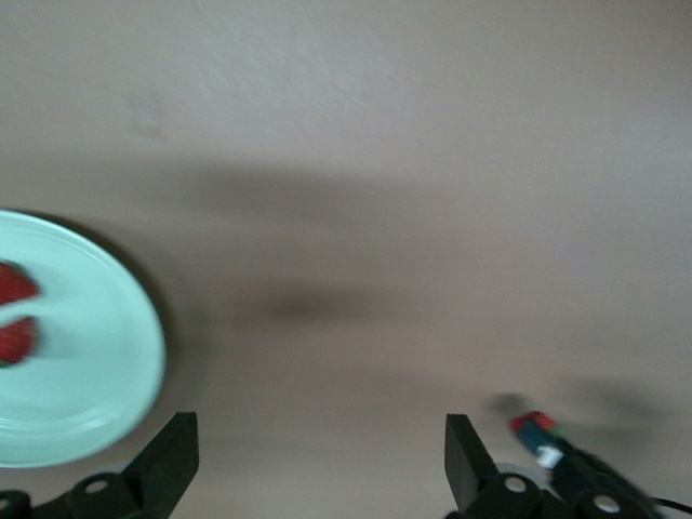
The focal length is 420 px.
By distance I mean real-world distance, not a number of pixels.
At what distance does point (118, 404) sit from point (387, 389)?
221 mm

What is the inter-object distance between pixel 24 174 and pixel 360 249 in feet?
0.78

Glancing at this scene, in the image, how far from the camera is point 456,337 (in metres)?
0.37

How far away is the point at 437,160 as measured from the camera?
0.32 metres

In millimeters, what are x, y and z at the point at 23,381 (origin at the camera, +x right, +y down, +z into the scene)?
(-246, 88, 314)

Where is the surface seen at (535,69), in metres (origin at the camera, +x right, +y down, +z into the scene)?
(0.139, -0.145, 0.309)

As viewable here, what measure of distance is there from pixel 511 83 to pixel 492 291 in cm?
16.6

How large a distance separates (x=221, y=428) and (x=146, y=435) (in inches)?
2.42

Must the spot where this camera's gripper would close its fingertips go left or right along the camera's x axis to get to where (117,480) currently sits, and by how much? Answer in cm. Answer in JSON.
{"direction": "left", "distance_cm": 4.9}

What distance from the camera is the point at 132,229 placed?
300 mm

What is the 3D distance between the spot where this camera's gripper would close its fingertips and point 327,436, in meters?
0.24

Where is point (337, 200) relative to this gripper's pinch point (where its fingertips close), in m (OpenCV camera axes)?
(0.002, -0.110, 0.153)

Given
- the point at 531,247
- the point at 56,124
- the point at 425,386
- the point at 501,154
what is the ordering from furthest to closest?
the point at 425,386 → the point at 531,247 → the point at 501,154 → the point at 56,124

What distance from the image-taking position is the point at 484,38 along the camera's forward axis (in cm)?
29.7

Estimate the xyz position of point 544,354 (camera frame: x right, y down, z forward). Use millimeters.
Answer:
(183, 84, 391)

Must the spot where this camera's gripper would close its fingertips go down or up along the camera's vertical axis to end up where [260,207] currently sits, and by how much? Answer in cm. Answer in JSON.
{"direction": "up", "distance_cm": 10.4}

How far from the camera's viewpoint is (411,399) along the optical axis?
383 millimetres

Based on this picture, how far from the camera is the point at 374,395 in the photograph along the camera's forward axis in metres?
0.38

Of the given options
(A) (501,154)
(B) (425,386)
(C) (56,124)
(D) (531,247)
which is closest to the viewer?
(C) (56,124)

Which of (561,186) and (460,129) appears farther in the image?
(561,186)

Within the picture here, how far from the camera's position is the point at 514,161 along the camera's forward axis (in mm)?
329

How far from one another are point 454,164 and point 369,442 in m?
0.26

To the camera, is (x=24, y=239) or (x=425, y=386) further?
(x=425, y=386)

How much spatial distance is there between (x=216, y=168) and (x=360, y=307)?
0.15m

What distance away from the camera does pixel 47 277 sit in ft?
0.97

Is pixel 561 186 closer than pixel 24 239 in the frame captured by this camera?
No

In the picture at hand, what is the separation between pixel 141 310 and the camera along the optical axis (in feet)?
1.00
